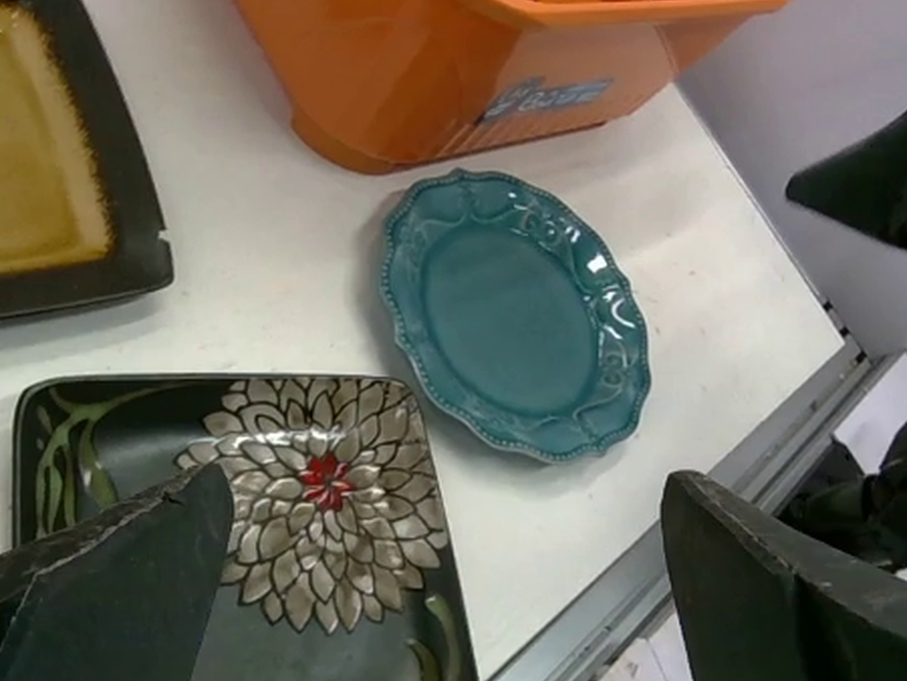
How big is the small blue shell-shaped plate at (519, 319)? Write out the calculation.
True size ≈ 19.7 cm
Edge pixels: (438, 178), (592, 452)
Size in the image = √((592 - 438)² + (452 - 178)²) = 314 px
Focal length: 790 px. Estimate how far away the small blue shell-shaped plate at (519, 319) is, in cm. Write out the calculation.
Distance from the camera = focal length × true size / size in the image = 790 × 19.7 / 314 = 49.6 cm
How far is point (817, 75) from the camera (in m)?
0.726
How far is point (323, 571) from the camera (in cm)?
38.2
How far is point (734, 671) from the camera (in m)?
0.108
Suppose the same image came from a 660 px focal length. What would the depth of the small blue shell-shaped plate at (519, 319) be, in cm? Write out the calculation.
Distance from the camera = focal length × true size / size in the image = 660 × 19.7 / 314 = 41.4 cm
